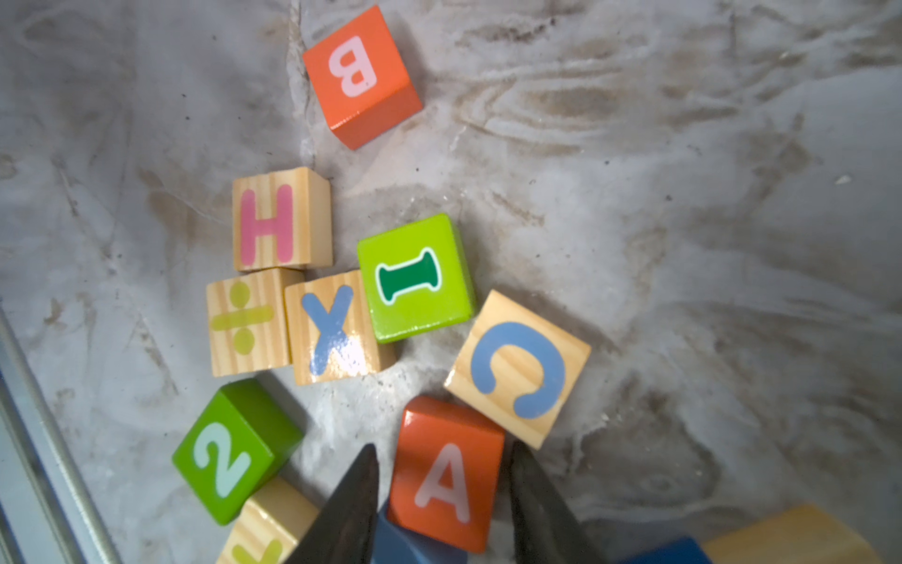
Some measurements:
Cutting a strip off one side of this photo to lose the green block at (242, 439) but keep the plain light blue block at (399, 541), which side should I cut, left or right?
left
If the green block at (242, 439) were moved slightly rightward in the frame, would it get farther from the plain light blue block at (399, 541) in the image?
no
